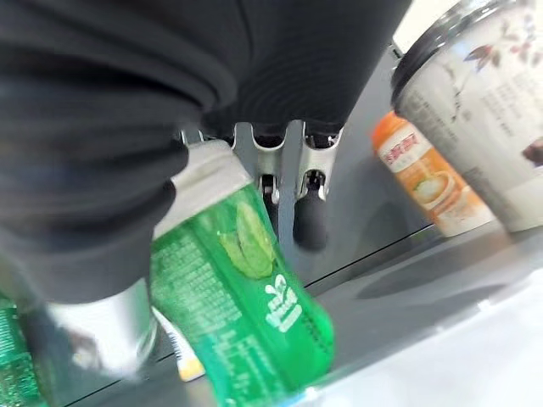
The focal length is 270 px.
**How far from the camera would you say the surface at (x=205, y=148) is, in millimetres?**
96 mm.

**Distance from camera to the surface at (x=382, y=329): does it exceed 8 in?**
No.

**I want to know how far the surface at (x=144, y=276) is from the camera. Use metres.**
0.074 m.

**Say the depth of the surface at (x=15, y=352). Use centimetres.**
26.7 cm.

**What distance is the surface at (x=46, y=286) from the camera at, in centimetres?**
6.2 cm.

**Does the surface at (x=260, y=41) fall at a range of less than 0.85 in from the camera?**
No.

